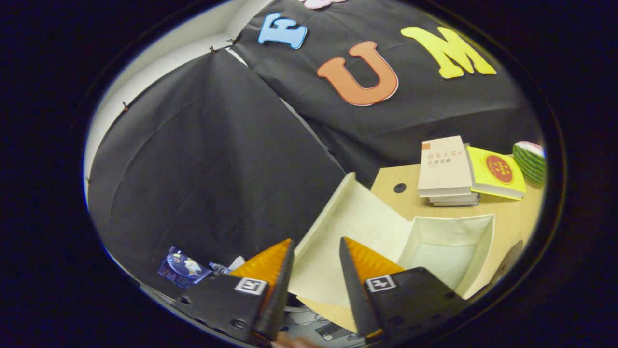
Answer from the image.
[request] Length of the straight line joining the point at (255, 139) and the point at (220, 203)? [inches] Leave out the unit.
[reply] 17.6
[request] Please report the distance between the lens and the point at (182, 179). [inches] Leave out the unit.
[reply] 25.2
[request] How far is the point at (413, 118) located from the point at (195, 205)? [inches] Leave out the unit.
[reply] 46.9
